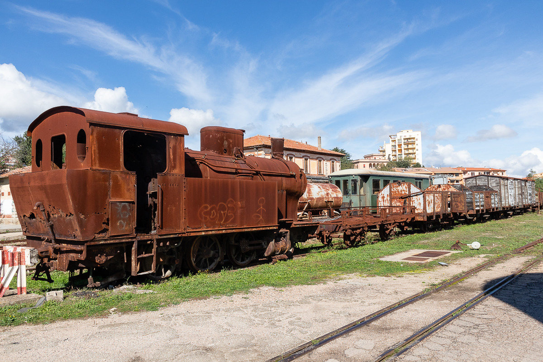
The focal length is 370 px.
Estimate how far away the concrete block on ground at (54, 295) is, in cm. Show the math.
Edges: (45, 296), (63, 295)
Real span ≈ 29.7 cm
Span in pixels = √((63 - 45)² + (296 - 295)²) = 18 px
Depth = focal length · real span / span in pixels = 370 · 29.7 / 18 = 610.5 cm
